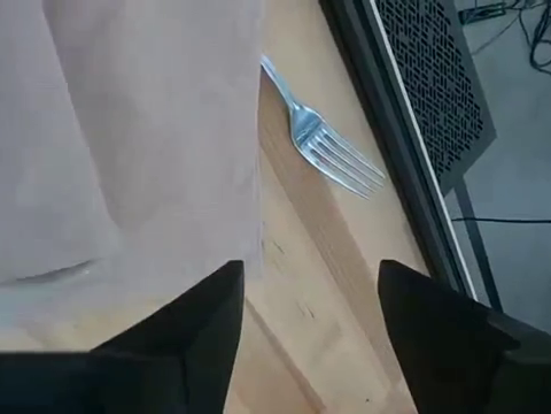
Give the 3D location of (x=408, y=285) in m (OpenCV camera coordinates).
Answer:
(0.031, 0.018, 0.086)

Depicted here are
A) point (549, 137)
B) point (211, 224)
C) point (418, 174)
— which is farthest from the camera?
point (549, 137)

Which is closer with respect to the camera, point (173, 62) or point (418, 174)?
point (173, 62)

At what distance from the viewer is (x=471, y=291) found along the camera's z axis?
0.33m

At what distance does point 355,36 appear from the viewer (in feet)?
0.77

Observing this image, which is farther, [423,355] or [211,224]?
[211,224]

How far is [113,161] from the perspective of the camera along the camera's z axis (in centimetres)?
18.5

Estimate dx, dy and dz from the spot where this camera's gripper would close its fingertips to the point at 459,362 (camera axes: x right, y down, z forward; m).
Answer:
(0.023, 0.009, -0.042)

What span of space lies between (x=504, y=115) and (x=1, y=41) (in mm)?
1936

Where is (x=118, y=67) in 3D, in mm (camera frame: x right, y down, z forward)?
(-76, -68, 180)

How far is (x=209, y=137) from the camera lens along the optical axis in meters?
0.21

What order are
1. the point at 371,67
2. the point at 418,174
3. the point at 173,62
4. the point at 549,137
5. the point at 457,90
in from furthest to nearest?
the point at 549,137 > the point at 457,90 > the point at 418,174 > the point at 371,67 > the point at 173,62

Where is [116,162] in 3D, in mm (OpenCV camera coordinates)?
(-80, -22, 186)

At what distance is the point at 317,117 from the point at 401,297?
0.17 m

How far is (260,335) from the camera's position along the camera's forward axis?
9.62 inches

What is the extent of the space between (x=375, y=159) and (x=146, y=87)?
0.532ft

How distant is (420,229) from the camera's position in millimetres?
299

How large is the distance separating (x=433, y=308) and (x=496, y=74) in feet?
6.16

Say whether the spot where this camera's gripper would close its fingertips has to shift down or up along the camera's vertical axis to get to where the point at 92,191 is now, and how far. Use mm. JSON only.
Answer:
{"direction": "up", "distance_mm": 27}

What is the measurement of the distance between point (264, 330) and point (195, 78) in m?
0.16

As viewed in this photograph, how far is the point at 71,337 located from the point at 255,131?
148 millimetres

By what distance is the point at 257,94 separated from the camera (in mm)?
217

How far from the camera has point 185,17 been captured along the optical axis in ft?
0.63

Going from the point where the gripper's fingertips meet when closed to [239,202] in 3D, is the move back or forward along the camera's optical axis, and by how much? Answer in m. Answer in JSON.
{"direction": "forward", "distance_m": 0.113}

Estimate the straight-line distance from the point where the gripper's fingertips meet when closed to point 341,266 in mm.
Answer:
166

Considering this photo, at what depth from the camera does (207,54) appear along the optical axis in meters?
0.20

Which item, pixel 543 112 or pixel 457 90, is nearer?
pixel 457 90
